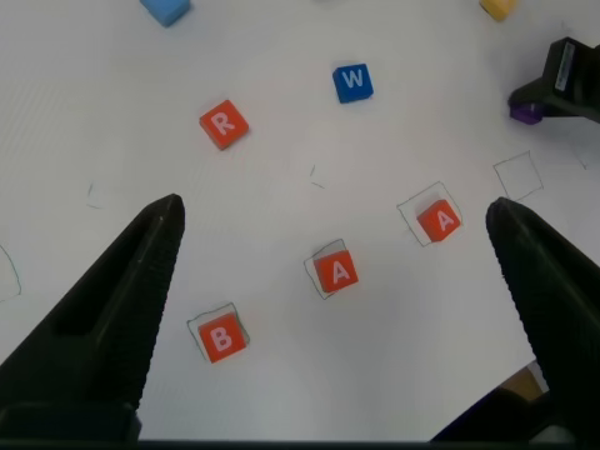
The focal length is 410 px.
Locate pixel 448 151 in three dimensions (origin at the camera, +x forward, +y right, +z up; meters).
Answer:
(0.407, 0.150, 0.074)

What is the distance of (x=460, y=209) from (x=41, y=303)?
0.377 meters

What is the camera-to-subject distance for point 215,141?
33.5 centimetres

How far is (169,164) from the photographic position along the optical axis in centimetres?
33.4

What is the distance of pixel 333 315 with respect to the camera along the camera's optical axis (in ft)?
1.179

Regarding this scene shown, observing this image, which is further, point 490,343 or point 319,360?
point 490,343

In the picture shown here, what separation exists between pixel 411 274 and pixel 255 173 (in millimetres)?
175

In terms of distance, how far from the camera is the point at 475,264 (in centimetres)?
40.4

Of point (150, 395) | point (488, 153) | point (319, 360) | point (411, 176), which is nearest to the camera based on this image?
point (150, 395)

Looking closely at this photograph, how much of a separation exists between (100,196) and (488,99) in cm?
39.1

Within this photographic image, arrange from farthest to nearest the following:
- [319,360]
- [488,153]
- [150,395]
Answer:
1. [488,153]
2. [319,360]
3. [150,395]

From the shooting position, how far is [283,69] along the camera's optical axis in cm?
36.8

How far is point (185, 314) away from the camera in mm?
327

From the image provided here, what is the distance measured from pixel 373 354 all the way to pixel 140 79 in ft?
1.024

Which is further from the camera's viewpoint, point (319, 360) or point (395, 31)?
point (395, 31)

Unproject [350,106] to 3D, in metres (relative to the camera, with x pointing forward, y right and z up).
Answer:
(0.383, 0.048, 0.112)

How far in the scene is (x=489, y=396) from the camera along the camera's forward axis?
0.408 meters

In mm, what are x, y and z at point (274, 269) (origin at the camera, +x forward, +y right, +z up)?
(349, -22, -38)

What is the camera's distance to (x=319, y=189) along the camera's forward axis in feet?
1.204

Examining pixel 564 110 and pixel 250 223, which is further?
pixel 564 110

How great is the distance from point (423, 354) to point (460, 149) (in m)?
0.208

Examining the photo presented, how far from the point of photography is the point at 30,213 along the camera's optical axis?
30.4 cm

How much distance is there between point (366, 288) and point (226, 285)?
127 millimetres
